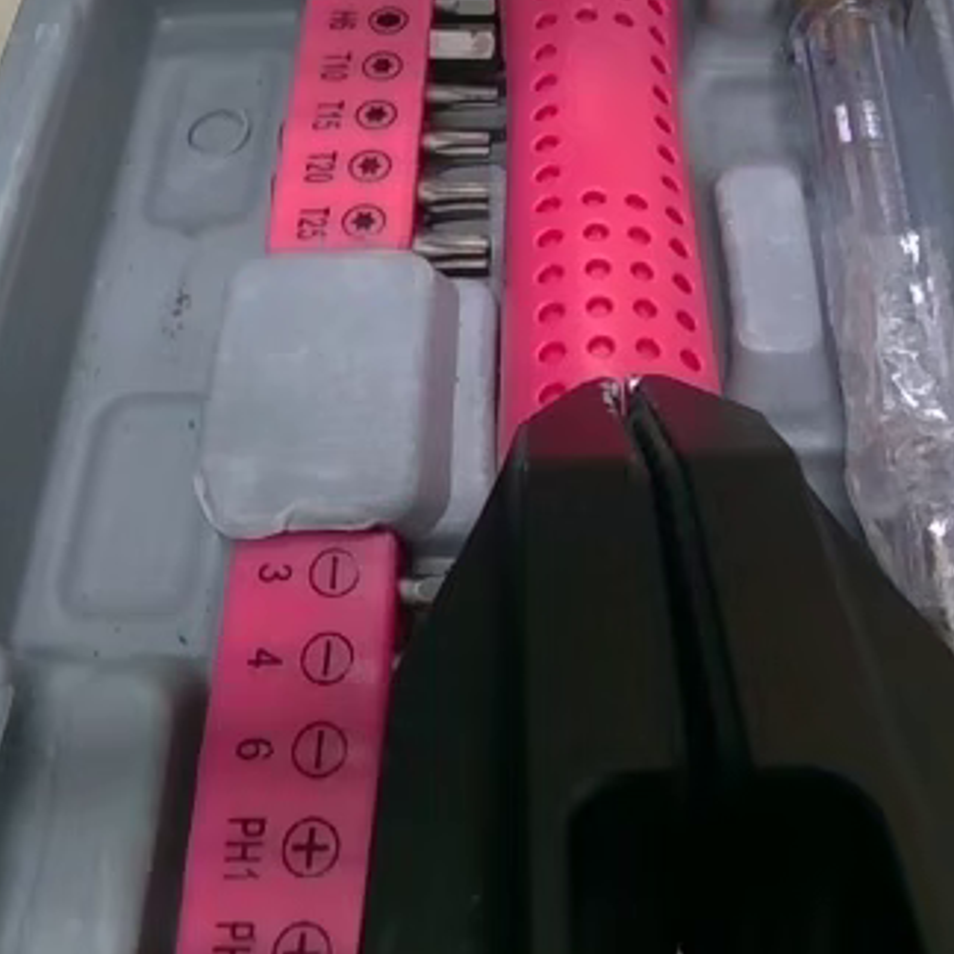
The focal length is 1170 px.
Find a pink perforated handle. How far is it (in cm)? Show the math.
Pixel: (596, 160)
Edge pixels: (506, 190), (691, 188)
Size in the image = √((691 - 506)² + (190 - 188)²) = 185 px
True size ≈ 2.0 cm
Depth = focal length · true size / size in the image = 1170 · 2.0 / 185 = 12.6 cm
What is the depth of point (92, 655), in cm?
11.7
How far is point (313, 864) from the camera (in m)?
0.094
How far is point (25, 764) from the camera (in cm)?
10.2
